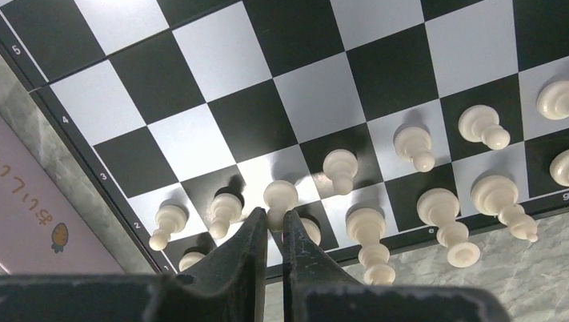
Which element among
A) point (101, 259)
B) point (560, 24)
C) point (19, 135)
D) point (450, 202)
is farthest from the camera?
point (101, 259)

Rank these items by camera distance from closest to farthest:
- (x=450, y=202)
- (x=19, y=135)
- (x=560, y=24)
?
(x=560, y=24), (x=450, y=202), (x=19, y=135)

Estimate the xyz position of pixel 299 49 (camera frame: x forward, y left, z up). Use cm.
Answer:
(14.1, -0.6, 4.5)

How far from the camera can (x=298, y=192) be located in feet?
0.558

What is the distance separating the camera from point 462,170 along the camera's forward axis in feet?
0.518

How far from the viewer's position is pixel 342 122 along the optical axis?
0.152 metres

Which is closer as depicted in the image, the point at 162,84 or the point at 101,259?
the point at 162,84

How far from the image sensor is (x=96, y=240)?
8.43 inches

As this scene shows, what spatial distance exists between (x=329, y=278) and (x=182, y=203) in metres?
0.122

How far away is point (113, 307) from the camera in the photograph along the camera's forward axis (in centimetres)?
3.2

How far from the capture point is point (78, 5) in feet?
0.462

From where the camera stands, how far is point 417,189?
0.164 m

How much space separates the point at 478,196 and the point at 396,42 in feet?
0.265

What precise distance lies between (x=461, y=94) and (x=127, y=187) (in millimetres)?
163

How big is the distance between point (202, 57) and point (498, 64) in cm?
12.1

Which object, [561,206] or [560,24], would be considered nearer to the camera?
[560,24]

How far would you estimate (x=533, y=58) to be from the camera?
5.30 inches

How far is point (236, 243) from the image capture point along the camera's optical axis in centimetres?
9.8

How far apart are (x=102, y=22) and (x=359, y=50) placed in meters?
0.105

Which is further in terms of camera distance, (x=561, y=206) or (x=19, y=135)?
(x=19, y=135)

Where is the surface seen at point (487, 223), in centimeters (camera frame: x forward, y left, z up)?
(17.0, -10.3, -3.2)

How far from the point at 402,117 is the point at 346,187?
0.129ft

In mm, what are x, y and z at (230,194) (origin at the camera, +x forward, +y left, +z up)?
(173, 27, -17)
